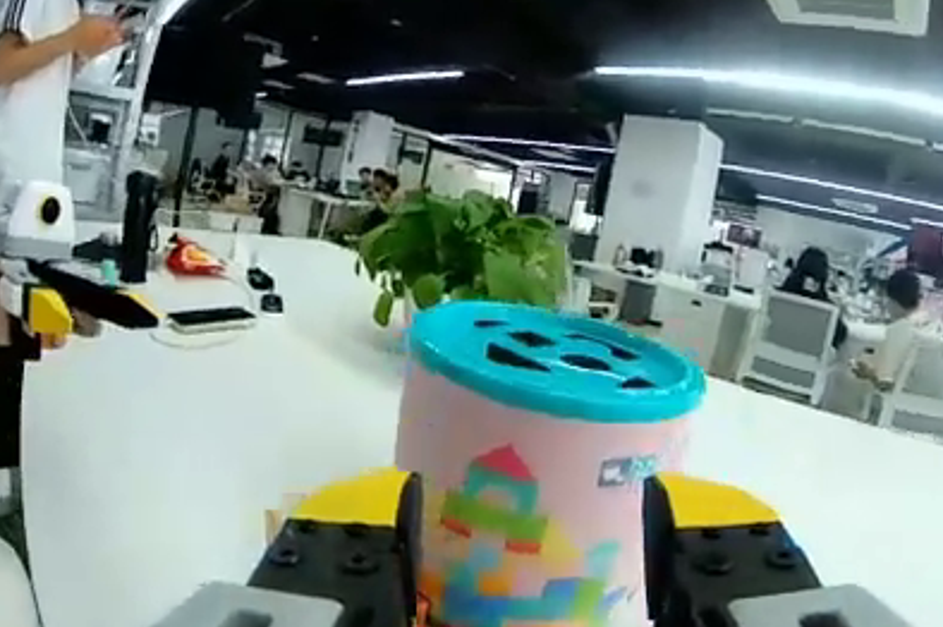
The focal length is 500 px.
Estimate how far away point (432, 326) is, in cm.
31.7
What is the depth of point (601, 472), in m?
0.24
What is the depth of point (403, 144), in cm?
613.5
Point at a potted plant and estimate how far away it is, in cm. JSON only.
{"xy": [439, 247], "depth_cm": 73.6}
